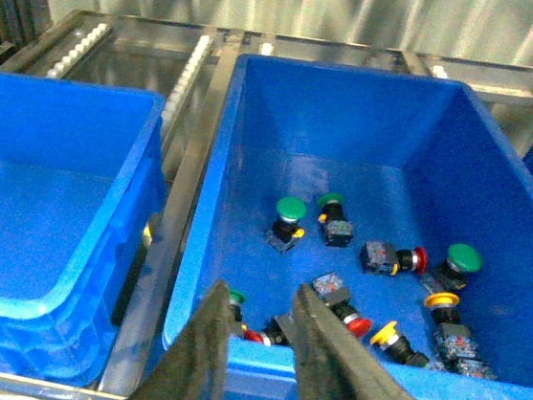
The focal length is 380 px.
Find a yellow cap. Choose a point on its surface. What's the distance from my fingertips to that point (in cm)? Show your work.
Where the fingertips would meet: at (259, 288), depth ≈ 10.2 cm
Yellow cap: at (389, 331), depth ≈ 43.4 cm
Ahead = object depth - fingertip depth = 43.4 - 10.2 = 33.2 cm
Right of the fingertips ≈ 17.8 cm
Down from the fingertips ≈ 12.0 cm
Total distance = √(ahead² + right² + down²) = √(33.2² + 17.8² + 12.0²) = 39.5 cm
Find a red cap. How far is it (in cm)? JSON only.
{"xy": [362, 326], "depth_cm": 43.0}
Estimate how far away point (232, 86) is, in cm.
56.3
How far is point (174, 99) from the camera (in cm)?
70.1
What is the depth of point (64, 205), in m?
0.571
